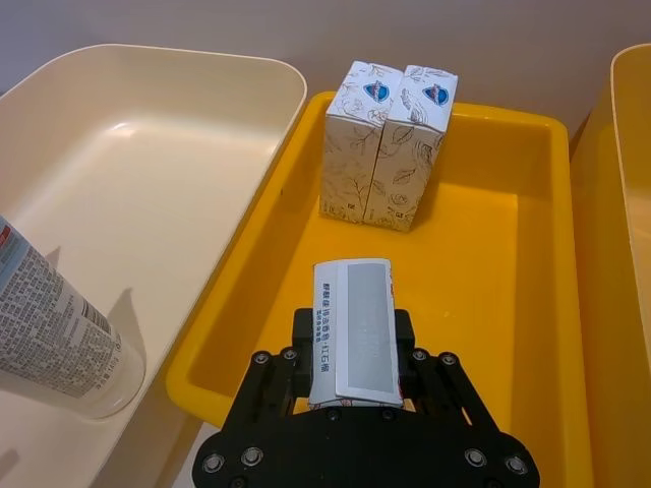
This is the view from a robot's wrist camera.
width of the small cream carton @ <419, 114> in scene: 0.03 meters
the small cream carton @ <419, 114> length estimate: 0.11 meters
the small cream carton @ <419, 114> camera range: 0.23 meters
